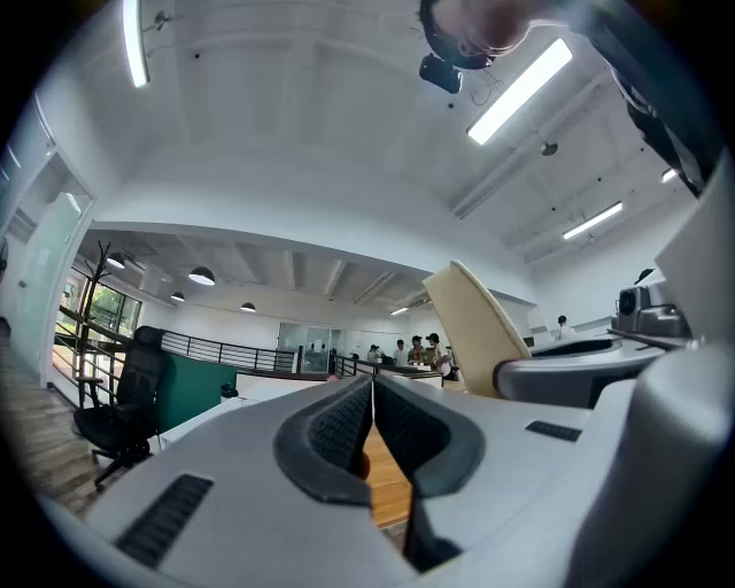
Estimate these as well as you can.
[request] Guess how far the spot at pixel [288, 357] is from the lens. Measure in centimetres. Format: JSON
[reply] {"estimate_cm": 571.7}
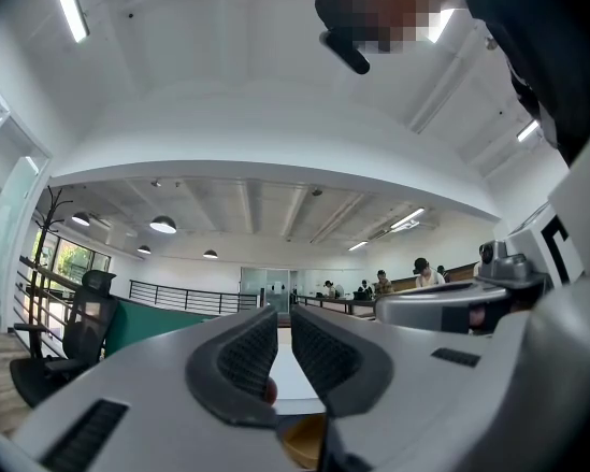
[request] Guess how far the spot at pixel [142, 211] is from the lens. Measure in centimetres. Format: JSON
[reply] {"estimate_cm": 367.2}
